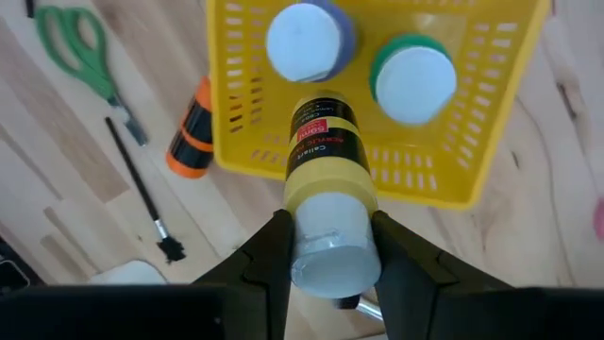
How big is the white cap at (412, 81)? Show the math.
Real size ~ 2.6 cm
Edges: (388, 57), (440, 109)
Size in the image = sqrt((440 - 388)**2 + (109 - 57)**2) = 74 px
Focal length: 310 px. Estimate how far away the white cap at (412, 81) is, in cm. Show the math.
Depth = focal length * real size / size in the image = 310 * 2.6 / 74 = 10.9 cm
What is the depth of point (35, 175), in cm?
32.1
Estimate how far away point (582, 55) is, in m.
0.173
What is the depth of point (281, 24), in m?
0.108
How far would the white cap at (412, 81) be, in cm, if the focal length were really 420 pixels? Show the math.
Depth = focal length * real size / size in the image = 420 * 2.6 / 74 = 14.8 cm
